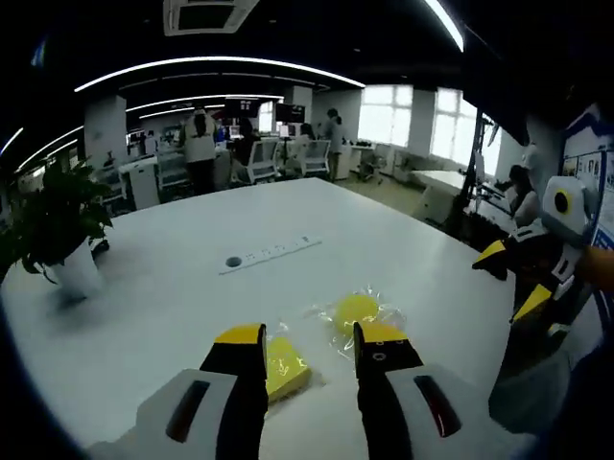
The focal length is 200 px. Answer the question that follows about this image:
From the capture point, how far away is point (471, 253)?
55.5 cm

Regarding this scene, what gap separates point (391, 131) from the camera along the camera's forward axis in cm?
461.4

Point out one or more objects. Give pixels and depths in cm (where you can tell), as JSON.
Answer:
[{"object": "round block", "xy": [353, 310], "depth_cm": 31.9}, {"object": "white table", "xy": [163, 316], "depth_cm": 29.5}, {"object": "potted plant", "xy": [62, 220]}, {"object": "round grommet", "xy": [233, 261], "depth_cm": 47.7}, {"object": "square block", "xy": [286, 364], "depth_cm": 22.5}, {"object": "white power strip", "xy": [271, 254], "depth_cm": 51.7}]

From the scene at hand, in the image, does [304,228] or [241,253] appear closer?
[241,253]

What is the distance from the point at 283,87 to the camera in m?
5.680

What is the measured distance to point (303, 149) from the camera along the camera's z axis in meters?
2.925

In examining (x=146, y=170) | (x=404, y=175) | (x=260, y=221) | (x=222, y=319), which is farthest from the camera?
(x=404, y=175)

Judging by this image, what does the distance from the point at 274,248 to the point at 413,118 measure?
525.3cm

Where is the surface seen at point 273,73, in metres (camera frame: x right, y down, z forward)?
(-1.018, -4.383, 4.342)

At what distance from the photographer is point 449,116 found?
331.9 centimetres

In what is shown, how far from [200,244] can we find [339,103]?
662.9 cm

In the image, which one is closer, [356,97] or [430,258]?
[430,258]

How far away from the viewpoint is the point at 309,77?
474.1 cm

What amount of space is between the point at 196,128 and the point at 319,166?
1.976 meters

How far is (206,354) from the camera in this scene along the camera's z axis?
0.253 metres

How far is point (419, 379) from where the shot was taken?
0.047 meters

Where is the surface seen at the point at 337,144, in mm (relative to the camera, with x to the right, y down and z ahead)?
(485, -1567, 3432)

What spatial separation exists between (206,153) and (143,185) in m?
1.057
